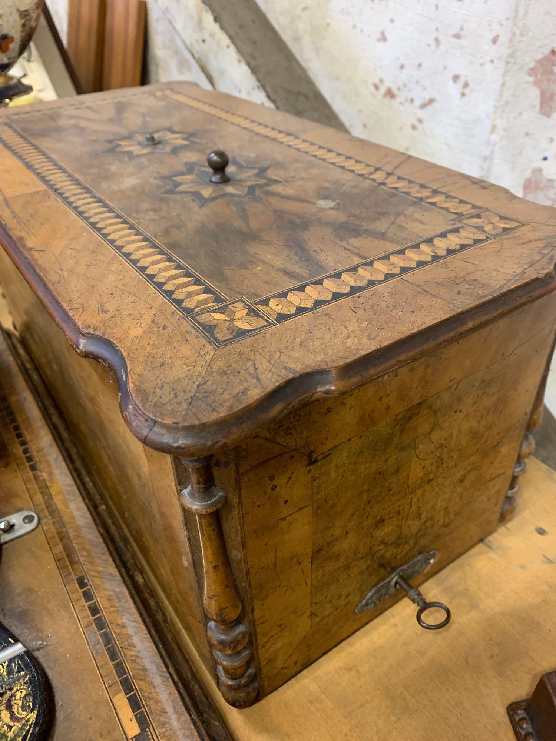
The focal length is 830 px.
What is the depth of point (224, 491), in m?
0.495
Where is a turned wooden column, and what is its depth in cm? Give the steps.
Pixel: (220, 589)
Edge pixels: (195, 460), (242, 707)
Size in the image = √((242 - 195)² + (707 - 460)²) = 251 px
True size ≈ 16.0 cm
Distance = focal length × true size / size in the image = 830 × 16.0 / 251 = 52.9 cm
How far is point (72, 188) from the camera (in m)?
0.656
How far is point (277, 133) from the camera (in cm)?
77.0
